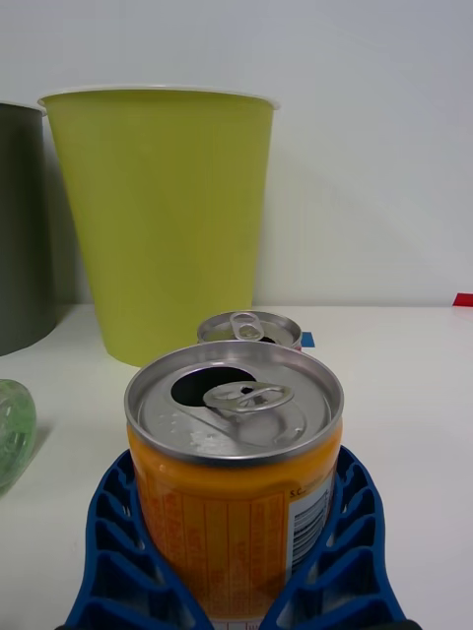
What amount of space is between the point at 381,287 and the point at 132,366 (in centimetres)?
34.0

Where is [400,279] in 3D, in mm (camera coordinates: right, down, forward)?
(219, -49, 510)

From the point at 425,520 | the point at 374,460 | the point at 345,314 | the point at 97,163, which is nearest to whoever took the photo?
the point at 425,520

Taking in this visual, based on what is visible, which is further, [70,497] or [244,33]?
[244,33]

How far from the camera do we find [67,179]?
1.043 feet

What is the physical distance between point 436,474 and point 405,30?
1.411ft

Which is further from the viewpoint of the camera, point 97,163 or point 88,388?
point 88,388

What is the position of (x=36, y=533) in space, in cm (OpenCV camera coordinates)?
(-10.6, 11.6, 20.4)

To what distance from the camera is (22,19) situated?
39.5cm

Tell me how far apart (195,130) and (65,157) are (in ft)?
0.364

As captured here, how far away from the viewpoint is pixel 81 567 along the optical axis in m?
0.187

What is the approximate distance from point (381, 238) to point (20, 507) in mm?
460

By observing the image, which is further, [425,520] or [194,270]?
[194,270]

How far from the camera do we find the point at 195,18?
1.291 feet

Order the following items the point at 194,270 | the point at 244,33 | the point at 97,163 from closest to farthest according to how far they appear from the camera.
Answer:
the point at 97,163 < the point at 194,270 < the point at 244,33

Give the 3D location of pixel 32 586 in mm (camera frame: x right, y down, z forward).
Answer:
(-95, 126, 179)

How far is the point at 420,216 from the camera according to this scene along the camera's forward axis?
0.476 meters

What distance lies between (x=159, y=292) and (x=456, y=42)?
1.333 ft

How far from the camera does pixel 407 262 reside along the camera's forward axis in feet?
1.642

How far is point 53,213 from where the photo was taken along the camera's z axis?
1.523 feet

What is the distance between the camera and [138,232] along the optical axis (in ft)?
1.002

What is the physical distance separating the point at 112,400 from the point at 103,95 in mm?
225

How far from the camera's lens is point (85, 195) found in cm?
30.7
